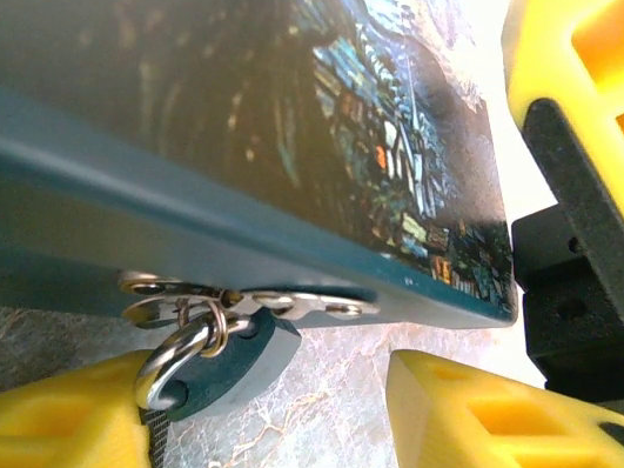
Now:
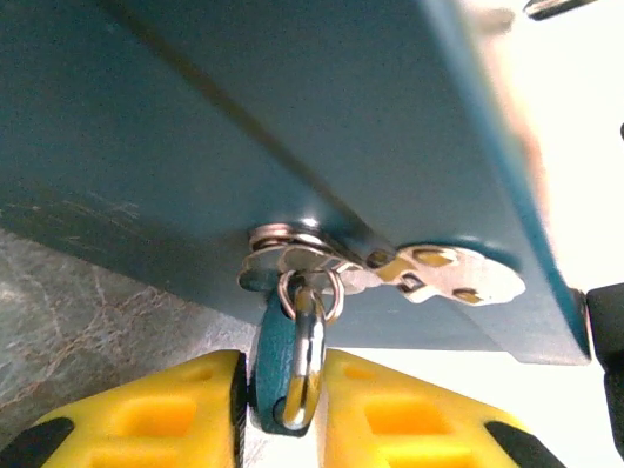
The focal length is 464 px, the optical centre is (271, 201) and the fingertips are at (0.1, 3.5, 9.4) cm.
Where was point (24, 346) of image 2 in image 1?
out of view
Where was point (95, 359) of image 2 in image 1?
[46, 321]
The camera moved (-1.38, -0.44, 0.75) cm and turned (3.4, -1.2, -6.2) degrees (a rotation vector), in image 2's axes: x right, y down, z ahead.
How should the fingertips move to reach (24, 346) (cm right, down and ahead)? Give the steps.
Match in image 1: out of view, so can't triangulate
Estimated depth ≈ 7.5 cm
Right of the camera = (x - centre x) · depth / focal length = (24 - 271) · 7.5 / 464 = -4.0 cm
Down from the camera = (y - centre y) · depth / focal length = (346 - 201) · 7.5 / 464 = 2.3 cm
Offset = (right, down, depth) - fingertips = (-4.0, 2.3, 7.5) - (0.1, 3.5, 9.4) = (-4.1, -1.2, -1.9) cm
Would closing now pinch that exact spot? no
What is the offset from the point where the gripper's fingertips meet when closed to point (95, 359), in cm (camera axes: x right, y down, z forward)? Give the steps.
Match in image 1: (46, 321)
Lens distortion: small
Without the rotation = (46, 321) rotated by (-3.4, 1.2, 6.2) degrees = (41, 325)
Parallax in x = 41 - 95 = -54 px
Pixels from centre = 41 - 271 = -230 px
Depth = (focal length · move right - pixels from centre · move ahead) / parallax = (464 · (-1.38) - (-230) · 0.75) / (-54) = (-640.32 - (-172.5)) / (-54) = -467.82 / (-54) = 8.7 cm
Right of the camera = (x - centre x) · depth / focal length = (95 - 271) · 8.7 / 464 = -3.3 cm
Down from the camera = (y - centre y) · depth / focal length = (359 - 201) · 8.7 / 464 = 3.0 cm
Offset = (right, down, depth) - fingertips = (-3.3, 3.0, 8.7) - (0.1, 3.5, 9.4) = (-3.4, -0.5, -0.7) cm
Would closing now pinch that exact spot? maybe
